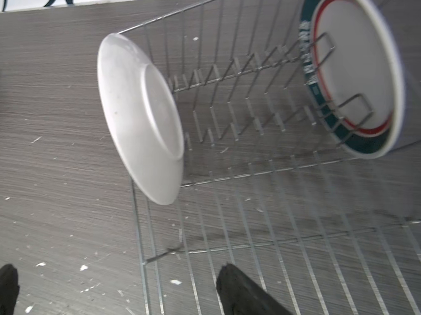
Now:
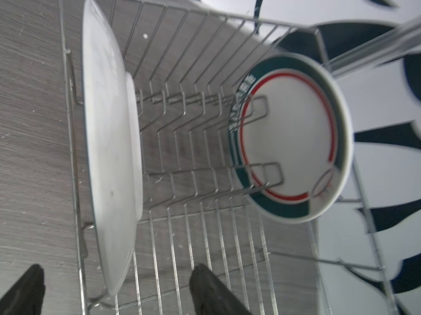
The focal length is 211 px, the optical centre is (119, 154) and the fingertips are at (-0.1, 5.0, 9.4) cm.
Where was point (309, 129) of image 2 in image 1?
[369, 44]
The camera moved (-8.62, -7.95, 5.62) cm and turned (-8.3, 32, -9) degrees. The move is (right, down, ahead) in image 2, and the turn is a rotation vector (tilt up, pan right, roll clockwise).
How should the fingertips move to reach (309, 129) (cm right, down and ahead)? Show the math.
In image 1: (369, 44)
Lens distortion: small
With the camera's turn undone = (369, 44) rotated by (8.3, -32, 9) degrees = (204, 71)
Disparity in x = 204 - 309 = -105 px
Pixels from centre = 204 - 119 = 85 px
Depth = (focal length × move right - pixels from centre × move ahead) / disparity = (211 × (-8.62) - 85 × 5.62) / (-105) = (-1818.82 - 477.7) / (-105) = -2296.52 / (-105) = 21.9 cm
Right of the camera ≈ 19.9 cm
Down from the camera ≈ -2.5 cm
From the fingertips = (right, down, depth) - fingertips = (19.9, -2.5, 21.9) - (-0.1, 5.0, 9.4) = (20.0, -7.5, 12.5) cm
Between the fingers? no
